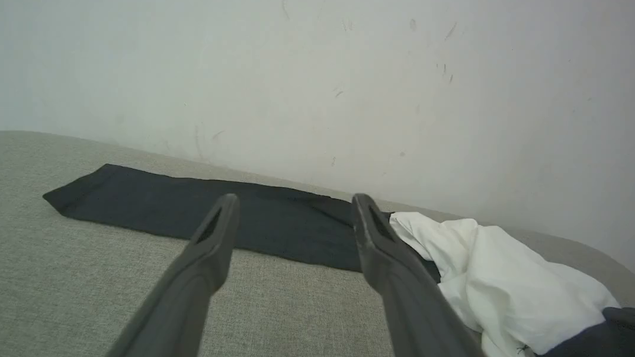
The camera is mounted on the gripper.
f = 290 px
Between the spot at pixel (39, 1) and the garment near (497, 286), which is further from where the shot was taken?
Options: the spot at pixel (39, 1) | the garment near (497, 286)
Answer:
the spot at pixel (39, 1)
